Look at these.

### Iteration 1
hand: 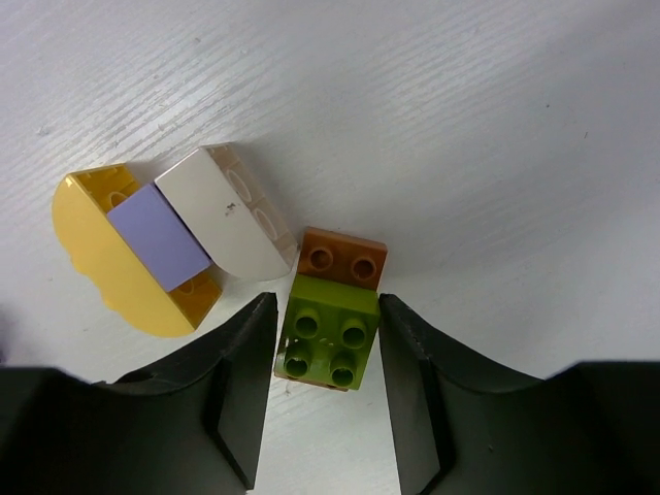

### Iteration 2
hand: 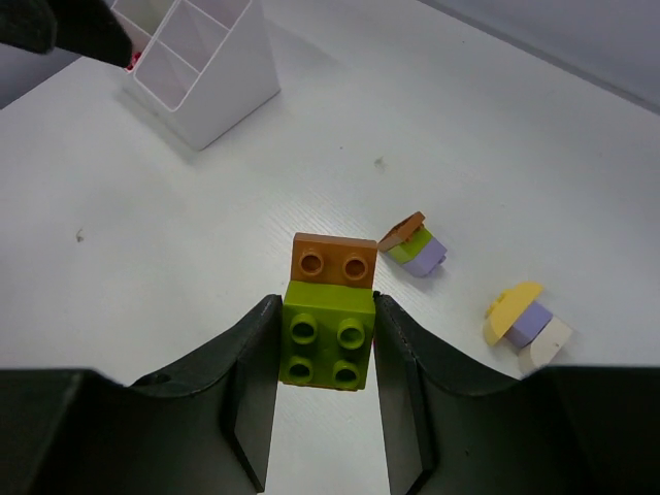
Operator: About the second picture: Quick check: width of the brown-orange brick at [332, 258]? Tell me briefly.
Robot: roughly 0.017 m
